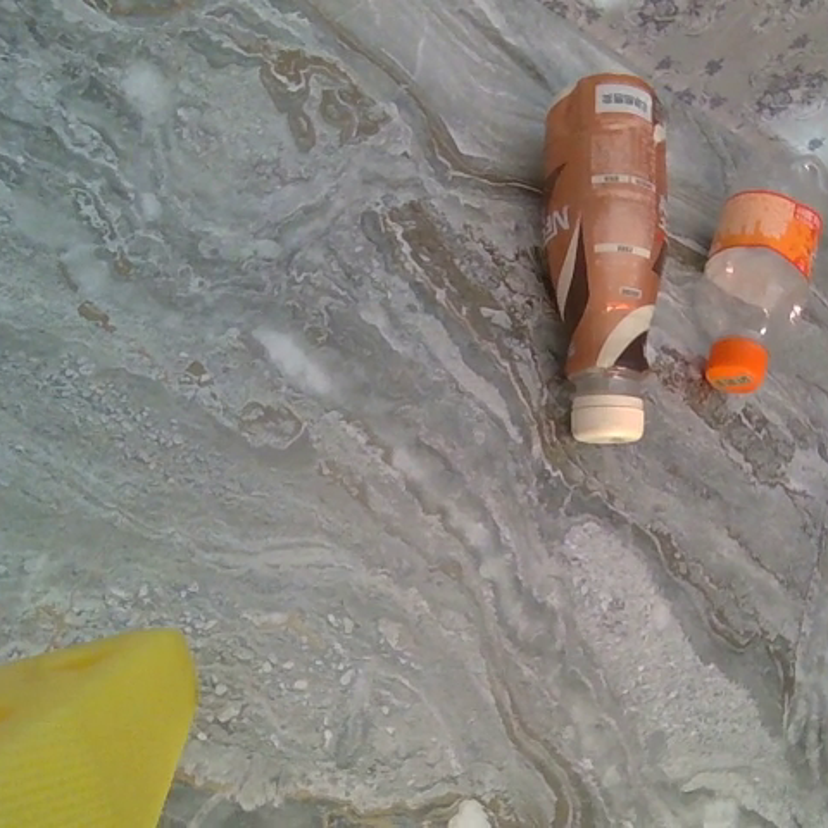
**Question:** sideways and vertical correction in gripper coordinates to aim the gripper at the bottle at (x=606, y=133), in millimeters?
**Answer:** Right 37 millimeters / up 55 millimeters

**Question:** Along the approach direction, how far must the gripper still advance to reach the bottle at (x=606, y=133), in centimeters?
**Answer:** 25.4 centimeters

